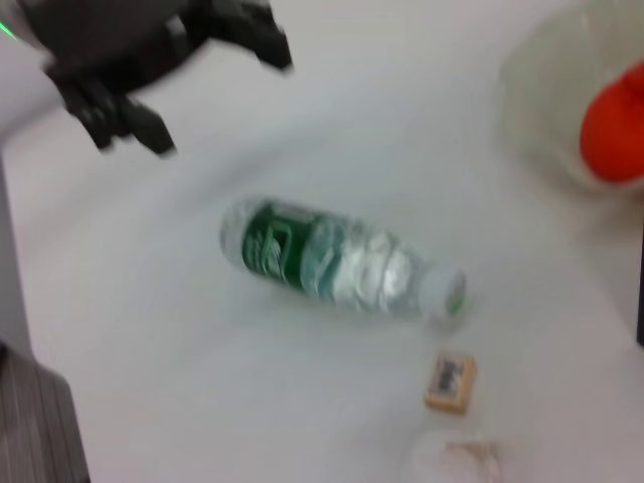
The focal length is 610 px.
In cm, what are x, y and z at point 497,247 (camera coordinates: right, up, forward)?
(11.4, -0.3, 41.4)

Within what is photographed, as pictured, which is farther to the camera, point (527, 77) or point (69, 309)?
point (69, 309)

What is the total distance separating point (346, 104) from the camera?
585mm

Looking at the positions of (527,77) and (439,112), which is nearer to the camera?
(527,77)

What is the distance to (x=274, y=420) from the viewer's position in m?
0.382

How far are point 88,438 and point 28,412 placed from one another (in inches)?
53.69

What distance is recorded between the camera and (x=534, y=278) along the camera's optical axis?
15.27 inches

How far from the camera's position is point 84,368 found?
1.530ft

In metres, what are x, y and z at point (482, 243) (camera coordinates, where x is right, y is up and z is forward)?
(0.106, 0.000, 0.419)

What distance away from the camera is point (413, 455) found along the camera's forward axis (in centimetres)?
33.8

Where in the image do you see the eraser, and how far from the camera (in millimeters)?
(449, 383), 346 millimeters

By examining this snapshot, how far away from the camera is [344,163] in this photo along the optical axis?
20.72 inches

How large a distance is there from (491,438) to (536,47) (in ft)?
0.943

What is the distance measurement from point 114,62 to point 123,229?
24.4cm

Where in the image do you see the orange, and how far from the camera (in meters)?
(614,121), 0.380 meters

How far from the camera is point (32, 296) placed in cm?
54.5

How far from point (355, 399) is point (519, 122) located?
225mm

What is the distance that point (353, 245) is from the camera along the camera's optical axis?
384 millimetres

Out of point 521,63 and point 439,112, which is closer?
point 521,63

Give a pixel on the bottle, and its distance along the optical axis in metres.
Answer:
[332,261], 0.384 metres
